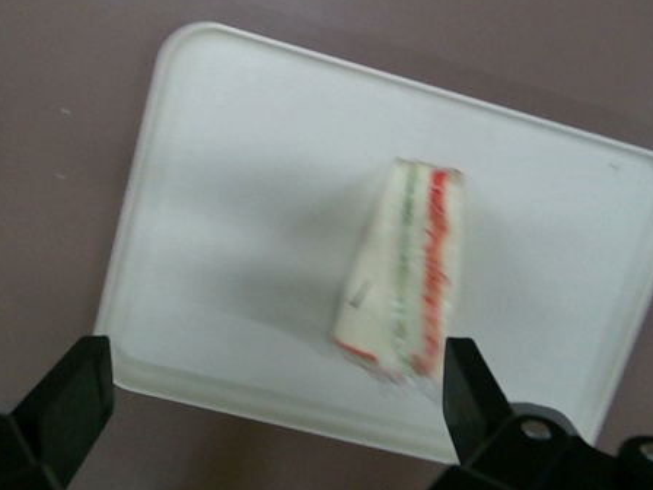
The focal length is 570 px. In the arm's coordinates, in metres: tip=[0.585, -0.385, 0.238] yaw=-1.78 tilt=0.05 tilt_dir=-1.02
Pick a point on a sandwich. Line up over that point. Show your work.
Sandwich: pixel (408, 273)
Spot straight below the gripper: (293, 195)
Error right in the image ≈ 0.068 m
Error up in the image ≈ -0.036 m
Image right, in the arm's axes = (cos(yaw), sin(yaw)) = (cos(-1.78), sin(-1.78)) = (-0.208, -0.978)
Image up, in the arm's axes = (-sin(yaw), cos(yaw)) = (0.978, -0.208)
Move = error right * image right + error up * image up = 0.068 * (-0.208, -0.978) + (-0.036) * (0.978, -0.208) = (-0.049, -0.059) m
Target = tip + move = (0.585, -0.385) + (-0.049, -0.059) = (0.536, -0.444) m
Distance to move = sqrt((-0.049)^2 + (-0.059)^2) = 0.077 m
Lined up already (within 0.02 m)? 0.077 >= 0.02, so no
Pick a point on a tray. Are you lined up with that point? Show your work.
Tray: pixel (249, 185)
Spot straight below the gripper: (293, 195)
Error right in the image ≈ -0.030 m
Error up in the image ≈ 0.007 m
Image right, in the arm's axes = (cos(yaw), sin(yaw)) = (cos(-1.78), sin(-1.78)) = (-0.208, -0.978)
Image up, in the arm's axes = (-sin(yaw), cos(yaw)) = (0.978, -0.208)
Move = error right * image right + error up * image up = -0.030 * (-0.208, -0.978) + 0.007 * (0.978, -0.208) = (0.013, 0.028) m
Target = tip + move = (0.585, -0.385) + (0.013, 0.028) = (0.598, -0.357) m
Distance to move = sqrt(0.013^2 + 0.028^2) = 0.031 m
Lined up (within 0.02 m)? 0.031 >= 0.02, so no
